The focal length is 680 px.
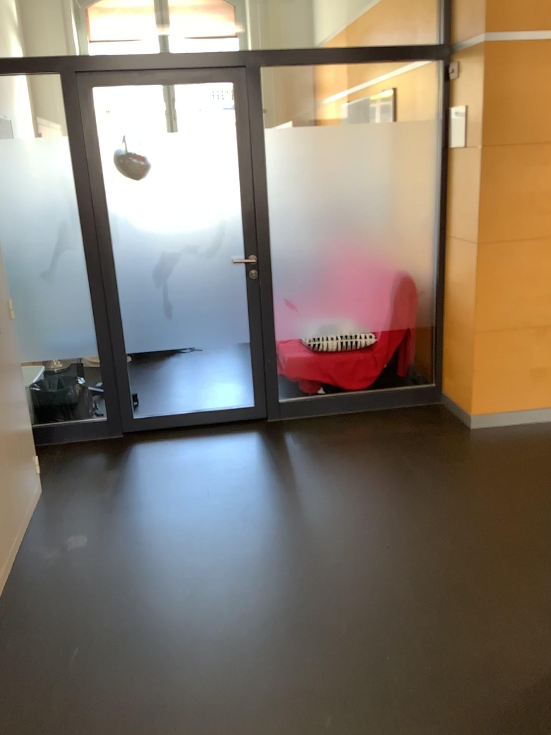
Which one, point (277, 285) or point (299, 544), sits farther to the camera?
point (277, 285)

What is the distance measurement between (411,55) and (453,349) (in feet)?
5.51

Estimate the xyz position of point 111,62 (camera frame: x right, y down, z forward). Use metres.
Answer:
(-0.88, -1.63, 3.59)

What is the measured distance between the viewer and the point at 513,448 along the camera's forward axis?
12.1 ft

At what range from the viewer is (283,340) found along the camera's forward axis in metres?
4.19

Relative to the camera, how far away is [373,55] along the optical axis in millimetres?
3274

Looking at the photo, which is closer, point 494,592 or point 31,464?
point 494,592

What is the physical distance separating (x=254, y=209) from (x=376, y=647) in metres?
2.48

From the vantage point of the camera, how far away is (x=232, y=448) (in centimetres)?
385

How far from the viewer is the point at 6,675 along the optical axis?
7.31ft

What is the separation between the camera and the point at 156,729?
78.2 inches

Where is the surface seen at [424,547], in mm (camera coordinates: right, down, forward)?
(613, 742, 2803)

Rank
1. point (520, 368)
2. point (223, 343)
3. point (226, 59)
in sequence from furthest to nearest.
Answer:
1. point (223, 343)
2. point (520, 368)
3. point (226, 59)

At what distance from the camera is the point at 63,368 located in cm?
398

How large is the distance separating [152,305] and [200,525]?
146 centimetres

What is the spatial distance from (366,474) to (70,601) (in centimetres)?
156

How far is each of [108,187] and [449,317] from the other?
2.14 metres

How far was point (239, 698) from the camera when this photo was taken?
6.84 ft

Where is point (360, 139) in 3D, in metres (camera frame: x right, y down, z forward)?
(0.49, -1.31, 3.86)

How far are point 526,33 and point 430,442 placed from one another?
2178 mm

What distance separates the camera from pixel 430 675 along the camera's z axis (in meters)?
2.12

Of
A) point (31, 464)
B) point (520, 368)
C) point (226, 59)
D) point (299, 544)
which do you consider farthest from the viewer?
point (520, 368)
